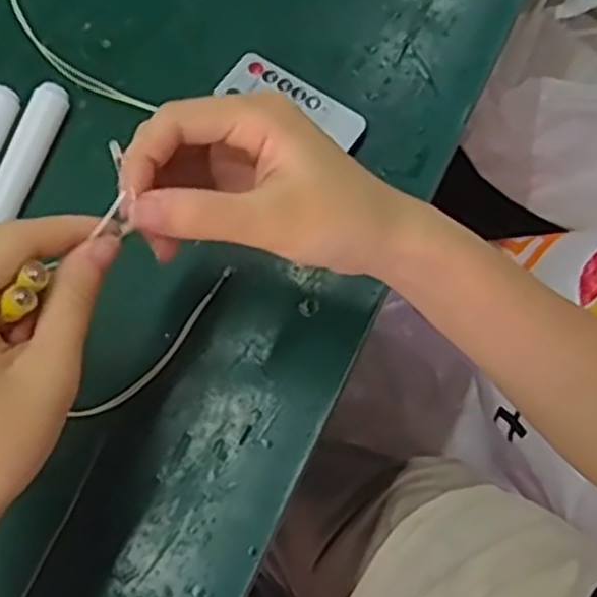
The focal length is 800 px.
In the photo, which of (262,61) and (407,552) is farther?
(407,552)

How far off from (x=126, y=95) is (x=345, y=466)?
1.162 ft

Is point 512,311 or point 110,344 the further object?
point 110,344

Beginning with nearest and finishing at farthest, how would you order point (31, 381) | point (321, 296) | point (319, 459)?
1. point (31, 381)
2. point (321, 296)
3. point (319, 459)

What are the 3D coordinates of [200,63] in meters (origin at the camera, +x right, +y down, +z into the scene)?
(-0.057, -0.136, 0.459)

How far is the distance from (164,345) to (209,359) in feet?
0.080

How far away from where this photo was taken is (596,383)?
14.41 inches

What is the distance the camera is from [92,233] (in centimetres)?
29.2

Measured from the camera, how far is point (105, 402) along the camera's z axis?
39.5cm

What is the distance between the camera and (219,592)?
1.200 ft

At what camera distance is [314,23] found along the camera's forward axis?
18.52 inches

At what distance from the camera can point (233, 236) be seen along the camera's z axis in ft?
0.984

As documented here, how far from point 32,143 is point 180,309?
0.401 feet

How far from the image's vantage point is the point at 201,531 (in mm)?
373

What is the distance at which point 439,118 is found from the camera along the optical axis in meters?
0.452

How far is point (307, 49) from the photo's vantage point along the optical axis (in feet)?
1.525

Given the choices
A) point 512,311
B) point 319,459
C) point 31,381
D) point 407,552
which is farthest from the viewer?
point 319,459

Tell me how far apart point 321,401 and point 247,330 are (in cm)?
5.3

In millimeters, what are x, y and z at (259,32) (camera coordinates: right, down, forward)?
(-23, -157, 466)

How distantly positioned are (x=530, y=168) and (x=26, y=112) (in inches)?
18.86

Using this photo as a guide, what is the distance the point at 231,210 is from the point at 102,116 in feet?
0.609

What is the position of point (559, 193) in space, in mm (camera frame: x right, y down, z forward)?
(253, -101, 769)

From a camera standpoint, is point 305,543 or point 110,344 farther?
point 305,543
